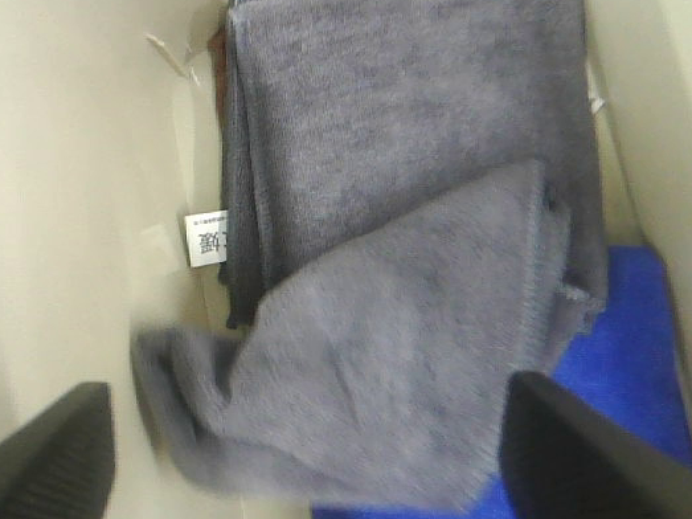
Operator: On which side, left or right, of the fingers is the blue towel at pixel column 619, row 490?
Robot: For the blue towel at pixel column 619, row 490, it's right.
